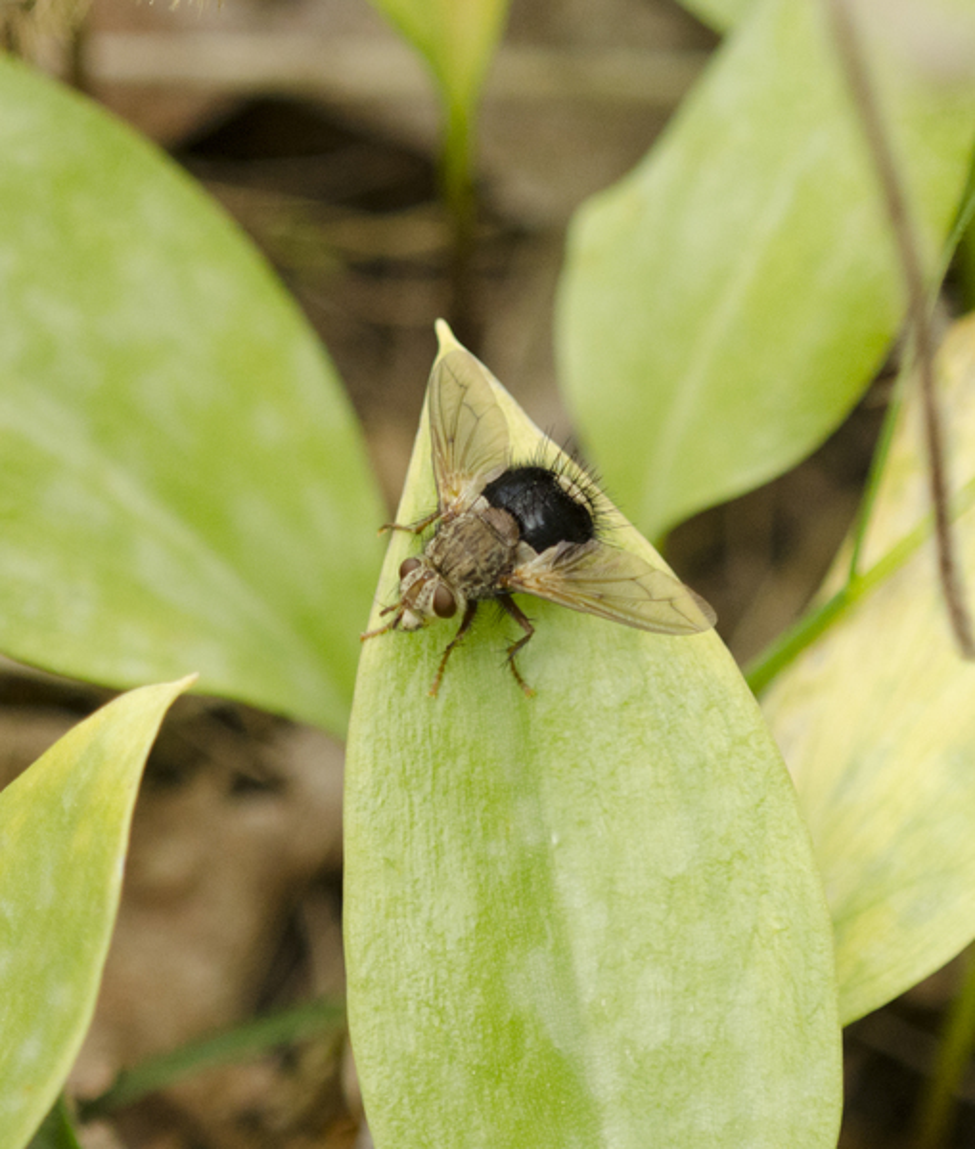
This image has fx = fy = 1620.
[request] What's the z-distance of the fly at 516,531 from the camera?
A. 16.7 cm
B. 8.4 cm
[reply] B. 8.4 cm
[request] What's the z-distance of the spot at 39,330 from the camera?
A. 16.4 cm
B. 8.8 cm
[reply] B. 8.8 cm
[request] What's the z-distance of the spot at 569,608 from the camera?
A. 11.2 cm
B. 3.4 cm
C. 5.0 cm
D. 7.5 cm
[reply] D. 7.5 cm
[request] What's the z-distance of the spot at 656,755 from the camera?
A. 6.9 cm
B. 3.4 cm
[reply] A. 6.9 cm
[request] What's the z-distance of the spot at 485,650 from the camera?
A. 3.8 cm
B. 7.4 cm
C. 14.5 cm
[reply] B. 7.4 cm
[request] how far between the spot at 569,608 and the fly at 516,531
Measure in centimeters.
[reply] 1.0 cm
